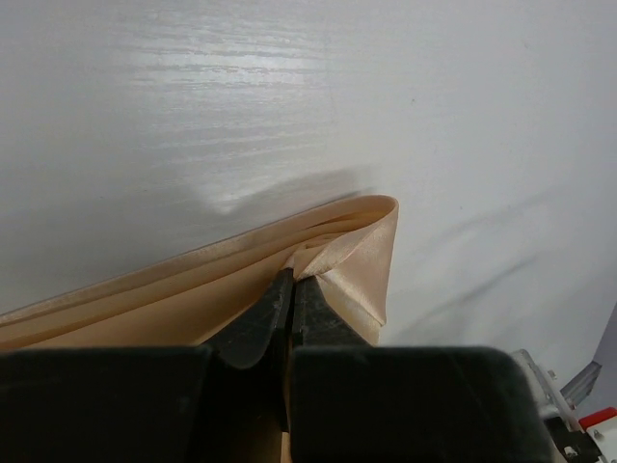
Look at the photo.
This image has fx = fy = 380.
<question>What's the distance to pixel (478, 204) from the camera position, in millimeters?</question>
<answer>246</answer>
<question>I want to know how far pixel (182, 177) is from the camera. Answer in millimeters.</question>
<answer>128</answer>
<question>Find the distance between pixel (170, 223) and the camera. Answer in millimeters.</question>
<answer>131</answer>
<question>What's farther from the viewpoint: pixel (14, 186) or pixel (152, 187)?</question>
<answer>pixel (152, 187)</answer>
